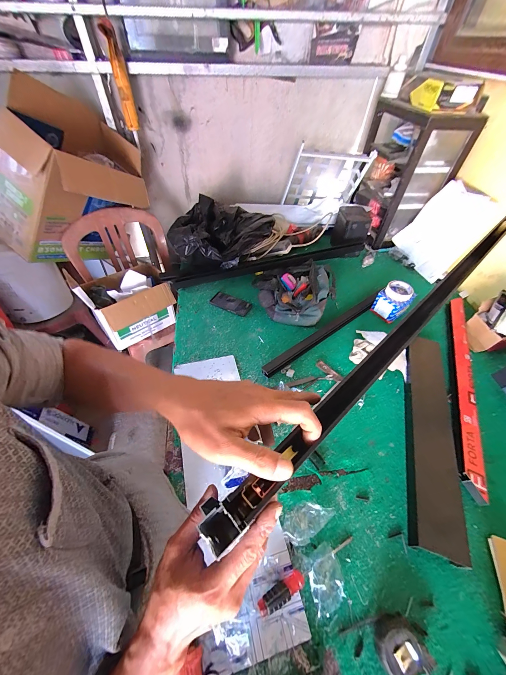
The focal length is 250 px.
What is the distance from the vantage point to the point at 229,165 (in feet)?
4.153

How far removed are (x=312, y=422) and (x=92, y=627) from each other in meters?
0.271

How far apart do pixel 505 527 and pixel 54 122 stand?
6.338 feet

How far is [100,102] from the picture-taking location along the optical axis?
0.971 m

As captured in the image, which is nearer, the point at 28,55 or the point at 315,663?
the point at 315,663

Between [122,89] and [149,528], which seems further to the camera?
[122,89]

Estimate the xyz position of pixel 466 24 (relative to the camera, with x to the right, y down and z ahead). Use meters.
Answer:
(0.792, -1.159, 0.944)

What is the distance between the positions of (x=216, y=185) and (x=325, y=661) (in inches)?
66.14

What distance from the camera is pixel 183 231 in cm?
106.8

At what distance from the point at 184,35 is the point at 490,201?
126.6cm

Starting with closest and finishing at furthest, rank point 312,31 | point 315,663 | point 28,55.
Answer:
point 315,663
point 28,55
point 312,31

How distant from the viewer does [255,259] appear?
1152 mm

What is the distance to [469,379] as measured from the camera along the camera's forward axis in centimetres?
79.8

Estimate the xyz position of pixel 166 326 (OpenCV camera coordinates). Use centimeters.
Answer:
(-41.4, -5.4, 122.3)

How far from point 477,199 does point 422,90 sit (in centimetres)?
46.4

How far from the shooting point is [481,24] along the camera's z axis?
38.86 inches

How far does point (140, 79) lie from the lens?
0.945m

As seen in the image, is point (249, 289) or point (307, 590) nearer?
point (307, 590)

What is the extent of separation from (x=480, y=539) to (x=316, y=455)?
0.387 metres

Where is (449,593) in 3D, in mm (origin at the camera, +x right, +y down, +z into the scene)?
(397, 517, 516)

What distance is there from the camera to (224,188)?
4.490ft

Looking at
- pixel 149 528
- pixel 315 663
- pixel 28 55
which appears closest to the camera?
pixel 149 528

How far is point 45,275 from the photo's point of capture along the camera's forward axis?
3.537 ft
